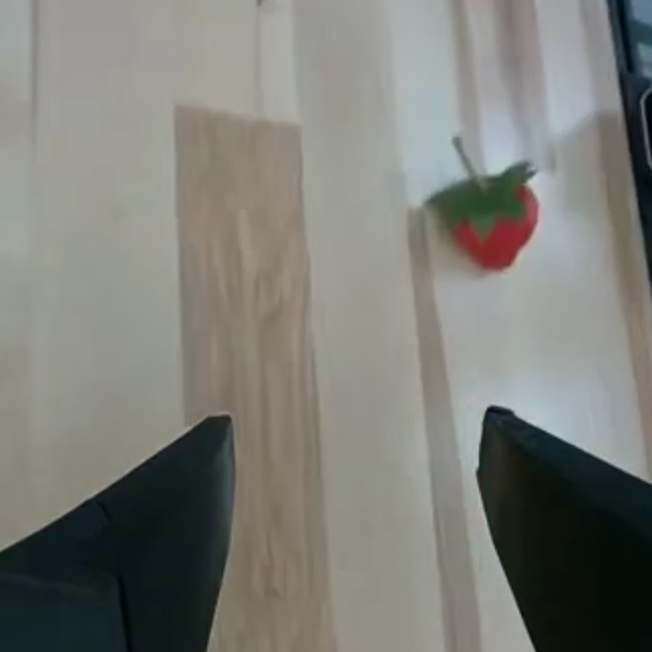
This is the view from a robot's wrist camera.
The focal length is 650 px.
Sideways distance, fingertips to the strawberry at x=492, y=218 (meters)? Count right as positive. 0.061
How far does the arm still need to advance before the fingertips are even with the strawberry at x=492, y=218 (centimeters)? 13.8
